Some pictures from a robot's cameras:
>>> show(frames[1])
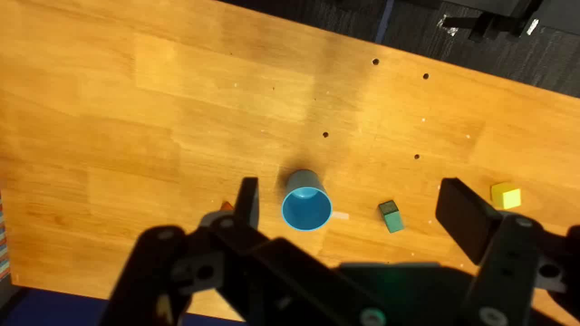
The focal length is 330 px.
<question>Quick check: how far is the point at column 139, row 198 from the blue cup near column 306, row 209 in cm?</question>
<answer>approximately 29.9 cm</answer>
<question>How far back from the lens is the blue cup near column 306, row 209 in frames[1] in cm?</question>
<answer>approximately 57.9 cm</answer>
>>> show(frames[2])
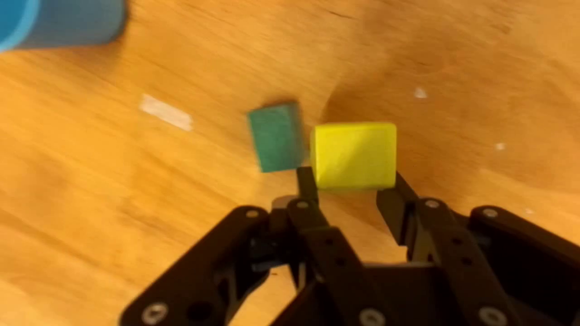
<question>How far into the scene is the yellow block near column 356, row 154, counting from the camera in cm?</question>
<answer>approximately 14.6 cm</answer>
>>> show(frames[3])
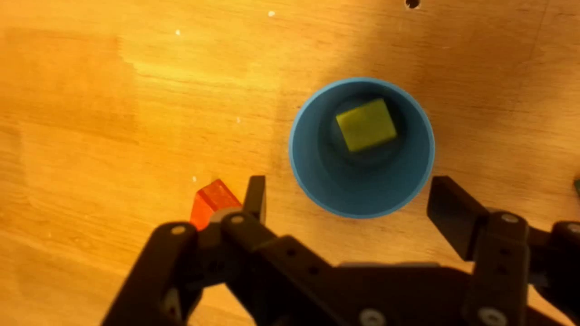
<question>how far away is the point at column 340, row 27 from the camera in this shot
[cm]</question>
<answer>approximately 25.9 cm</answer>
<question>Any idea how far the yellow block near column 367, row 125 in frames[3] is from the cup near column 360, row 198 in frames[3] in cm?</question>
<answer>approximately 6.0 cm</answer>
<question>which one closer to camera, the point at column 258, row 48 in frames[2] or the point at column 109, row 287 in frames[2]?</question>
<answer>the point at column 258, row 48 in frames[2]</answer>
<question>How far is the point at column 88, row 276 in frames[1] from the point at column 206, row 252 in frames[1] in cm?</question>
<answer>approximately 69.7 cm</answer>
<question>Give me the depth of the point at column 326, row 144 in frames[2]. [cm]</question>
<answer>approximately 14.6 cm</answer>
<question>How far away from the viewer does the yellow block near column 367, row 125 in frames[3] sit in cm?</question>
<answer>approximately 24.3 cm</answer>
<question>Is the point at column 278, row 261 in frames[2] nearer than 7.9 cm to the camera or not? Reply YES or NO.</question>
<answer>NO</answer>
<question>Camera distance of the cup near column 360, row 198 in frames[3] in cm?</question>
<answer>approximately 21.3 cm</answer>
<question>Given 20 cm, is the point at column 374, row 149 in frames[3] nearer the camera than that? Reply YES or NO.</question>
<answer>NO</answer>
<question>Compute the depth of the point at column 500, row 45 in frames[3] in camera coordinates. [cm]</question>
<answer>approximately 23.0 cm</answer>
